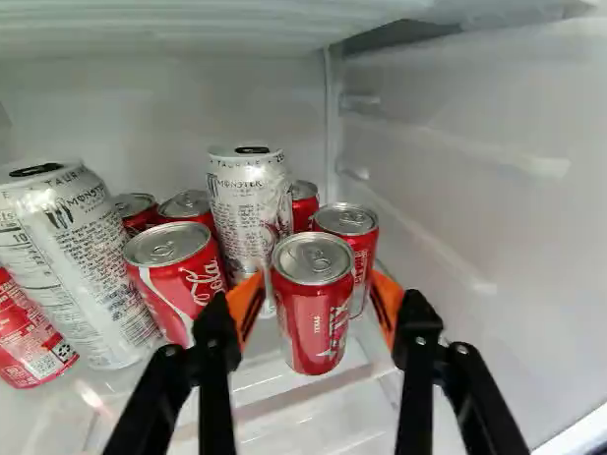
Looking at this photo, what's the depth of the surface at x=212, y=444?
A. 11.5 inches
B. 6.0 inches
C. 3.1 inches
C.
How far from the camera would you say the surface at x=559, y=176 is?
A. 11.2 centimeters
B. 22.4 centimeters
A.
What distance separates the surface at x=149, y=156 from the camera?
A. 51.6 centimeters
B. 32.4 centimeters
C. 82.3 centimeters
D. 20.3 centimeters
B.
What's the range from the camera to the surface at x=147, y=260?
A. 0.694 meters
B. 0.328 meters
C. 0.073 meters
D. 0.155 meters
D.
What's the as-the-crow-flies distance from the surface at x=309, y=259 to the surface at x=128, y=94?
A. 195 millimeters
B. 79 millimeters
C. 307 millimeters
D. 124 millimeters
C.
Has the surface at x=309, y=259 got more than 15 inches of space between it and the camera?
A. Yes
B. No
B.
